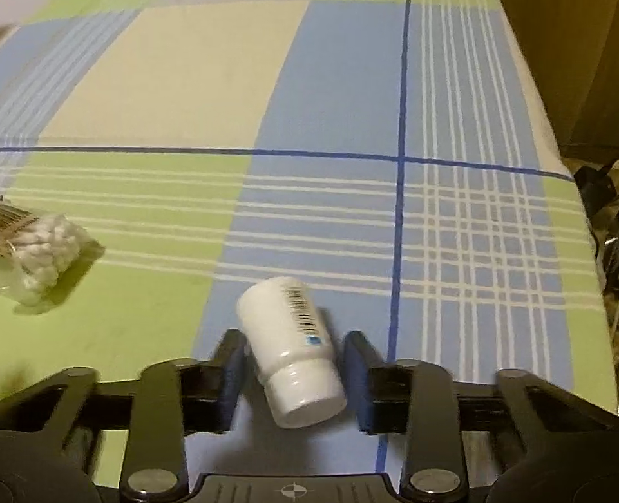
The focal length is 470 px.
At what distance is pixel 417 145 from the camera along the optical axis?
0.770 ft

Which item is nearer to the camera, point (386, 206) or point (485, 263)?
point (485, 263)

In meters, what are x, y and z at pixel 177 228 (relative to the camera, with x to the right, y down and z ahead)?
(-0.060, -0.010, 0.215)

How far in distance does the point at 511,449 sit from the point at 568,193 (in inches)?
7.10

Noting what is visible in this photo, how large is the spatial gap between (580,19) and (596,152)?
0.269 m

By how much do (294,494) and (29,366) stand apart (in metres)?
0.166

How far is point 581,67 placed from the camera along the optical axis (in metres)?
0.621

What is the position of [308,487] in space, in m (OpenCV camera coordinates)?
(0.000, 0.032, 0.059)

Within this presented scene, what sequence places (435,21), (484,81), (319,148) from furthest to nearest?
(435,21), (484,81), (319,148)

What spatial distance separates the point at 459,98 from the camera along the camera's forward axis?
255 mm

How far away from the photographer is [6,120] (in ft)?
0.921

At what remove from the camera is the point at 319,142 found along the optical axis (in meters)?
0.241

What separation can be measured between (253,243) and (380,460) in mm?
105

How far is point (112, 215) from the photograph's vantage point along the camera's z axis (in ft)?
0.729

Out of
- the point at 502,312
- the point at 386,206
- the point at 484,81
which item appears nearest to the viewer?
the point at 502,312

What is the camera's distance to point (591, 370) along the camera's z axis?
16.1 cm

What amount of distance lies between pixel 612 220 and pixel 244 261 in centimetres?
53.9

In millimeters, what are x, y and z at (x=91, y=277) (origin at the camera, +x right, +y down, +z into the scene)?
(-98, 12, 201)

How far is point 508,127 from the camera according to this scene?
0.785 ft

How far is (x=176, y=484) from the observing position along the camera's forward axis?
59 millimetres

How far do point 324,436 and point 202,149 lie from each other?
0.158 metres

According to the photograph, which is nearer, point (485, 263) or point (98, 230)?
point (485, 263)

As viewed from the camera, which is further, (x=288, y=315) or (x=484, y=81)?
(x=484, y=81)
